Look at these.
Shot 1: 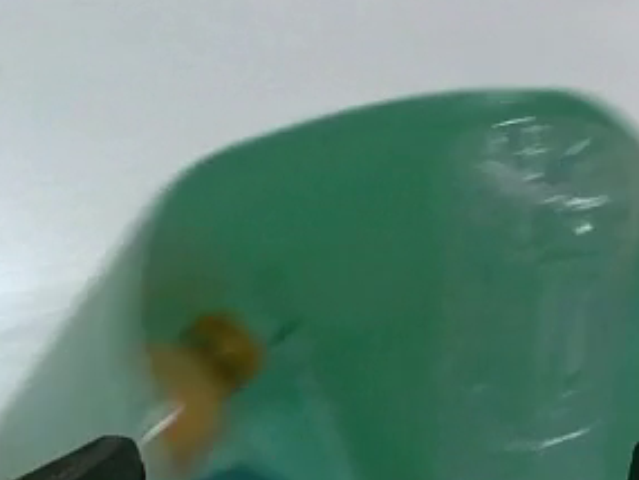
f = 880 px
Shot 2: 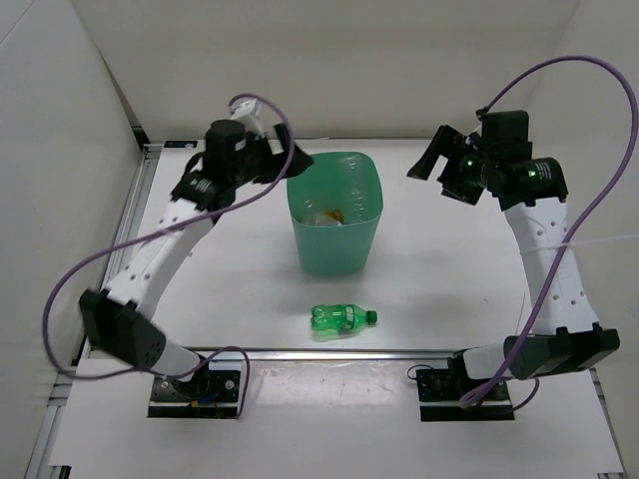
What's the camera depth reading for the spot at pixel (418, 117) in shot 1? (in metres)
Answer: About 0.256 m.
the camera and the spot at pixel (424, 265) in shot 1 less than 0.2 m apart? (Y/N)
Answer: N.
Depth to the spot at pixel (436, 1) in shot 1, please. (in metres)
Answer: 0.639 m.
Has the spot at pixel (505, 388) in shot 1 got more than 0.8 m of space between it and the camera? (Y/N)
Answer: N.
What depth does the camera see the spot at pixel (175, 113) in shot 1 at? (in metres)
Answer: I'd estimate 0.509 m.
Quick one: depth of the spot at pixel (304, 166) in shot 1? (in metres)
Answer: About 0.246 m from the camera.
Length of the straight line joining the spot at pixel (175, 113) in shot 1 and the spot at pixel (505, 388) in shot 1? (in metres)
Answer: I get 0.255 m.
